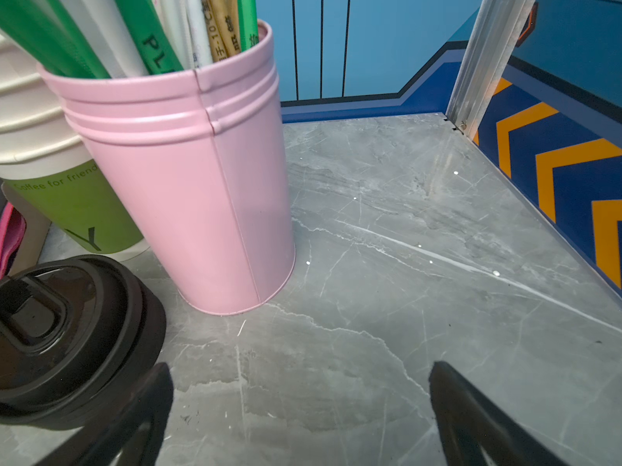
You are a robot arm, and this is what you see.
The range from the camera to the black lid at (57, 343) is 5.6 inches.
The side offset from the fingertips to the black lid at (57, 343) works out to 5.3 inches to the left.
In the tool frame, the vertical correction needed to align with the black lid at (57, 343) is 1.1 inches down.
